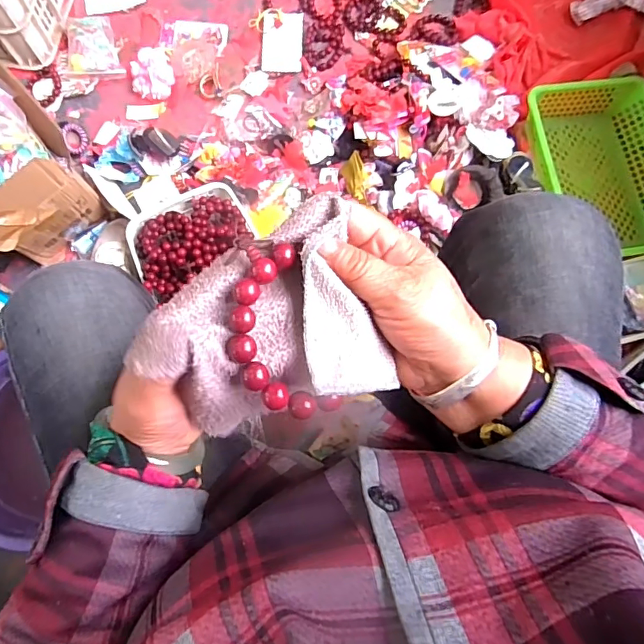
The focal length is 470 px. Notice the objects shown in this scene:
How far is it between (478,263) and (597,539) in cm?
25.9

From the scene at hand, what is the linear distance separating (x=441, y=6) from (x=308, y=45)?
30.6 centimetres

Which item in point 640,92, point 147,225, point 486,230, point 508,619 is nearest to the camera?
point 508,619

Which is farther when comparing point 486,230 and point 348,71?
point 348,71

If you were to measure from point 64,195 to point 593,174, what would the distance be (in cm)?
95.7

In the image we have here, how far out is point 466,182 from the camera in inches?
32.55

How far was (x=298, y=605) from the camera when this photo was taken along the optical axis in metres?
0.209

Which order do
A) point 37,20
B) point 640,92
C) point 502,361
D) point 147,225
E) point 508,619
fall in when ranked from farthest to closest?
point 640,92
point 37,20
point 147,225
point 502,361
point 508,619

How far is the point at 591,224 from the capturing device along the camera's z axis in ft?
1.296

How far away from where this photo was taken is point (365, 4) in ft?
3.215

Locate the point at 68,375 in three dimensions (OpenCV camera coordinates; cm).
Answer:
(-19.7, 4.1, 35.1)

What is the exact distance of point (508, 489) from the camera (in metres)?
0.263

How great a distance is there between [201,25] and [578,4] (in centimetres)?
80.0

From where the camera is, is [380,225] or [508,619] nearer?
[508,619]

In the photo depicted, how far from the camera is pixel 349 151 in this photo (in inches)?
35.12

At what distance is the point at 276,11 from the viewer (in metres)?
0.939

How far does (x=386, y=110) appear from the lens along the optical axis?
85.9 centimetres

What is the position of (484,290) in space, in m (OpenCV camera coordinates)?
(0.138, -0.029, 0.424)

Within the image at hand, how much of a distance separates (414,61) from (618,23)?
1.543 feet

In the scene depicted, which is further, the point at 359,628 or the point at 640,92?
the point at 640,92

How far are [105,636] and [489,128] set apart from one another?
877mm

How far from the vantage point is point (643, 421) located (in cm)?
28.6

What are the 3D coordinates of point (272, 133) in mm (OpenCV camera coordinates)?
(-98, -364, 882)
